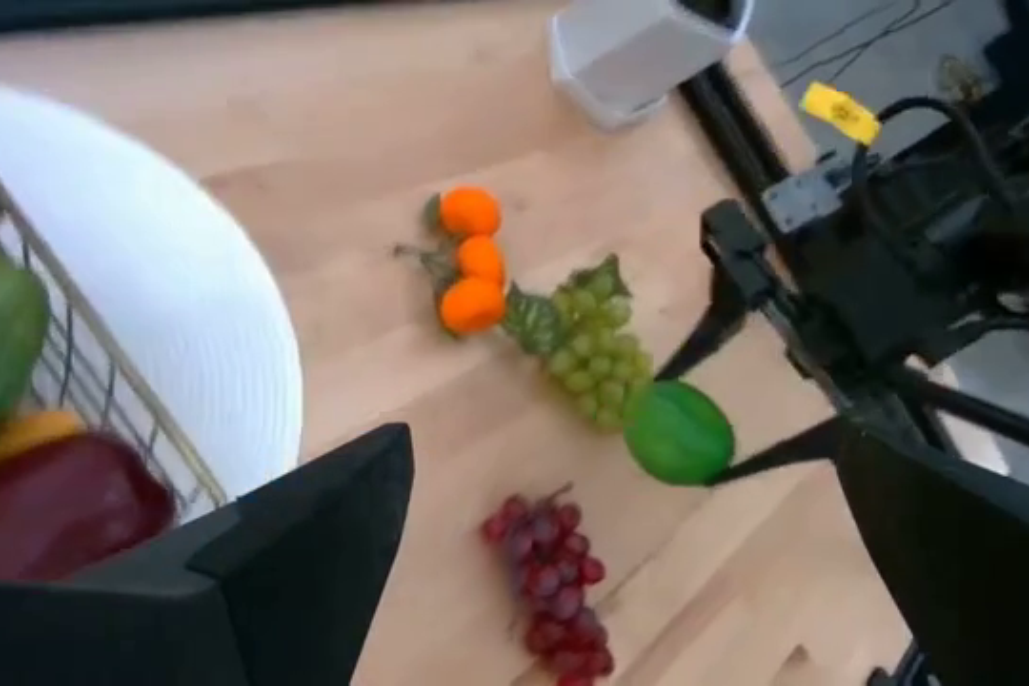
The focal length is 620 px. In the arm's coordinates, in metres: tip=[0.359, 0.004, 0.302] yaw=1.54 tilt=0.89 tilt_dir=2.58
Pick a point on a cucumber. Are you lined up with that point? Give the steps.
Cucumber: at (0, 302)
Going straight down, the gripper lands at: (301, 554)
Offset right in the image ≈ -0.136 m
Offset up in the image ≈ 0.076 m
Image right, in the arm's axes = (cos(yaw), sin(yaw)) = (cos(1.54), sin(1.54)) = (0.031, 1.000)
Image up, in the arm's axes = (-sin(yaw), cos(yaw)) = (-1.000, 0.031)
Move = offset right * image right + offset up * image up = -0.136 * (0.031, 1.000) + 0.076 * (-1.000, 0.031) = (-0.080, -0.134) m
Target = tip + move = (0.359, 0.004) + (-0.080, -0.134) = (0.279, -0.130) m
Length of the move = sqrt((-0.080)^2 + (-0.134)^2) = 0.156 m
Lined up (within 0.02 m)? 0.156 >= 0.02, so no
